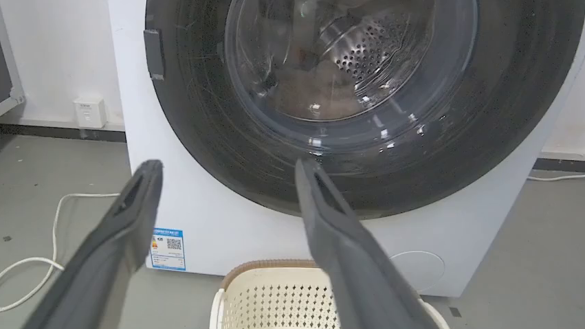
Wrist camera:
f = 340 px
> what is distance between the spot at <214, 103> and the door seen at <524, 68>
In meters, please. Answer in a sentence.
In the real scene, the spot at <214, 103> and the door seen at <524, 68> are separated by 0.372 m, point to point.
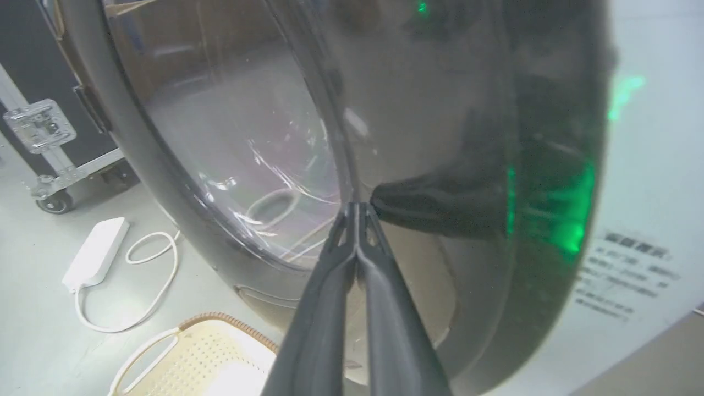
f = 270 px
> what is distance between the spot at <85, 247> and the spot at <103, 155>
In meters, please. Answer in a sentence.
In the real scene, the spot at <85, 247> and the spot at <103, 155> are separated by 0.319 m, point to point.
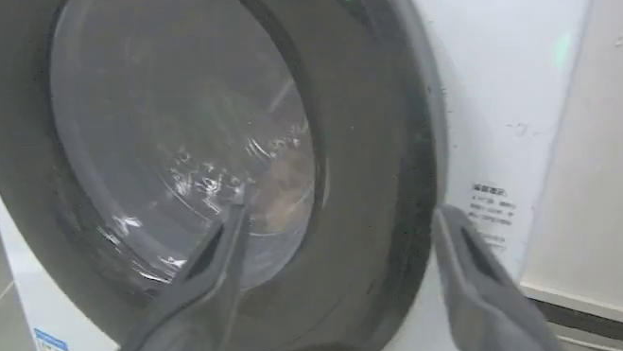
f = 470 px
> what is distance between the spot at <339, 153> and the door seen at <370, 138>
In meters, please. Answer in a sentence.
In the real scene, the spot at <339, 153> and the door seen at <370, 138> are separated by 0.028 m, point to point.
